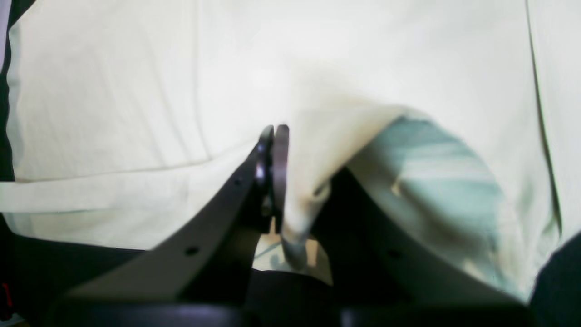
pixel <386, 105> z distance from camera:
0.155 m.
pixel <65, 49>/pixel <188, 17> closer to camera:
Pixel <188, 17>.
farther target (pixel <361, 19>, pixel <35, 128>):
Pixel <35, 128>.
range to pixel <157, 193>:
0.231 m.
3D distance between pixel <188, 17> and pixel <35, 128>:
0.314 m.
